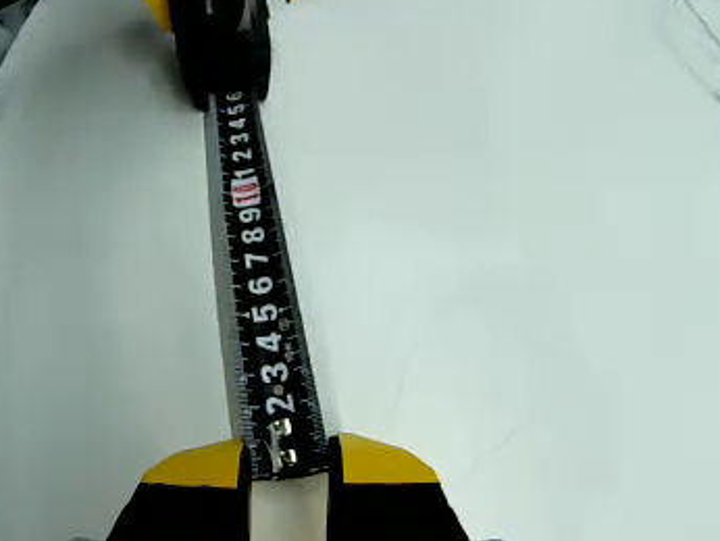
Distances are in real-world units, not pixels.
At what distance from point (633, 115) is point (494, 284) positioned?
0.171 meters

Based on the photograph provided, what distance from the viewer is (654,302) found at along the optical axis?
0.170 m

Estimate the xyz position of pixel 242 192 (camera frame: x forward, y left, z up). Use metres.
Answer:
(0.167, 0.046, 0.031)

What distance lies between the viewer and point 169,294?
15.1cm

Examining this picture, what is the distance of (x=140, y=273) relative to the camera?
0.504 ft

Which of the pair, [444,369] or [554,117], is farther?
[554,117]

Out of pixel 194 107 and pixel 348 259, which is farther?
pixel 194 107

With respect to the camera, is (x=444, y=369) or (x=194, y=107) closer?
(x=444, y=369)

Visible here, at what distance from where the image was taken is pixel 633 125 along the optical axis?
0.225m

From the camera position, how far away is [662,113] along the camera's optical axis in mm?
238

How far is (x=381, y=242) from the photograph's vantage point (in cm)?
17.0

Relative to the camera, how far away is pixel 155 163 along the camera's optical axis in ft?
0.589

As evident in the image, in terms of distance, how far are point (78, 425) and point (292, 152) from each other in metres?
0.142

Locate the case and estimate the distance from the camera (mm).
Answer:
(219, 5), 163 mm

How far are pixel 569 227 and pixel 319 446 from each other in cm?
14.0

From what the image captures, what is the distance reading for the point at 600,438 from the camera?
0.142 metres

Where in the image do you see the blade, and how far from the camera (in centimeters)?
[248,267], 15.2 centimeters

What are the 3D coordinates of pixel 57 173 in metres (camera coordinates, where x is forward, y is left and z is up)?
(0.172, 0.144, 0.044)

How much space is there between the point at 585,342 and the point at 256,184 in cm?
14.7
